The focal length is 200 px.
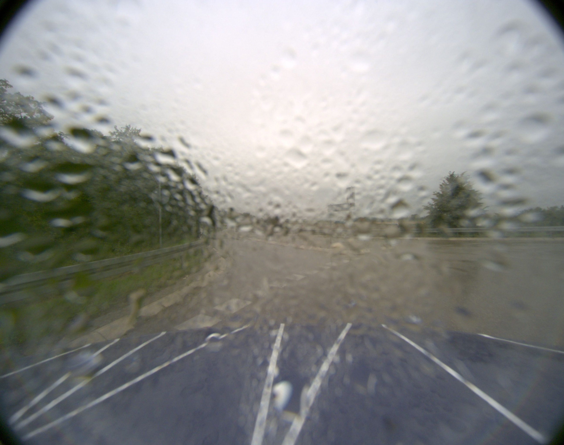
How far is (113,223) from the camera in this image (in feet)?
40.9

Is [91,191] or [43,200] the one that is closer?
[43,200]

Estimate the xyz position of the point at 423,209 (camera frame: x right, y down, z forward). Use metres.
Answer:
(15.21, -1.65, 21.39)

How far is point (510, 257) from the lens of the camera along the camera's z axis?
8374 millimetres

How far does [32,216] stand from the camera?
25.6ft

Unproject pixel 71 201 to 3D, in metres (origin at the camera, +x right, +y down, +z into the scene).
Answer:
(-9.48, -1.02, 8.85)

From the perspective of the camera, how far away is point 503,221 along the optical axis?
20.3 metres

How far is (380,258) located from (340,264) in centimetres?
228

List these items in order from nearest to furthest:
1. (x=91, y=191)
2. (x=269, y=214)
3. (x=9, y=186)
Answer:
1. (x=9, y=186)
2. (x=91, y=191)
3. (x=269, y=214)

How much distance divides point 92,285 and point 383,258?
31.1 feet

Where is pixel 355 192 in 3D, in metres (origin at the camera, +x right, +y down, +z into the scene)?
(4.16, -1.86, 11.39)

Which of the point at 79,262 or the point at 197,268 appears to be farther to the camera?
the point at 79,262

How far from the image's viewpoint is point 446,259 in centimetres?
830

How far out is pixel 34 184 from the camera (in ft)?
25.4

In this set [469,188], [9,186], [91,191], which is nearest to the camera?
[9,186]

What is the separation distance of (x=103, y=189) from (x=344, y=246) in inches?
684

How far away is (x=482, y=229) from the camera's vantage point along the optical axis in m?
15.1

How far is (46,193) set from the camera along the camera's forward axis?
26.2ft

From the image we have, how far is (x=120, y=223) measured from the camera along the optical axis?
13.6 m

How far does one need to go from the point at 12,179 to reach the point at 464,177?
2940 centimetres

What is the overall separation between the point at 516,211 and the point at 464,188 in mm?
7232

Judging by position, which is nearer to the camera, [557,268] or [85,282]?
[85,282]

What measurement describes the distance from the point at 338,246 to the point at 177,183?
2468 centimetres
